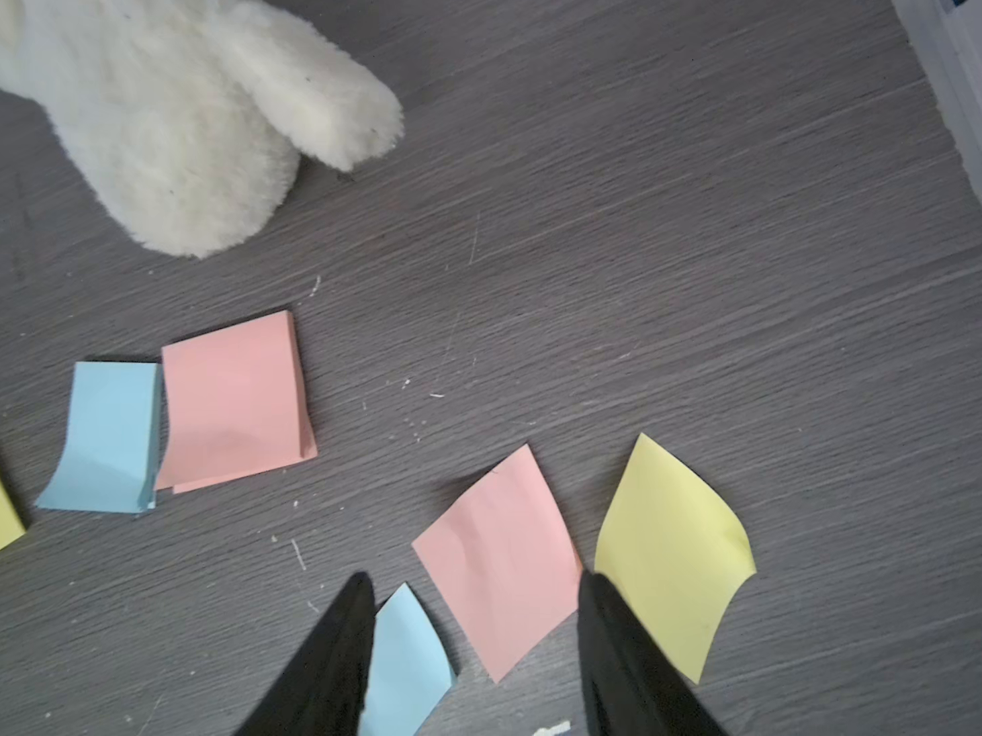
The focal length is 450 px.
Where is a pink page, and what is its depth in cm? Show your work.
Location: (496, 549)
Opposite edges: (445, 602), (566, 530)
Apparent span = sqrt((566 - 445)^2 + (602 - 530)^2) = 141 px
Real span: about 6.8 cm
Depth = focal length * real span / apparent span = 450 * 6.8 / 141 = 21.7 cm
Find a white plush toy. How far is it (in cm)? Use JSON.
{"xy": [187, 85], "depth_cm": 16.6}
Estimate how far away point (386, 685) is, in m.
0.24
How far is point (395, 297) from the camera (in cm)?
25.3
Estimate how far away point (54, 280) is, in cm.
28.1
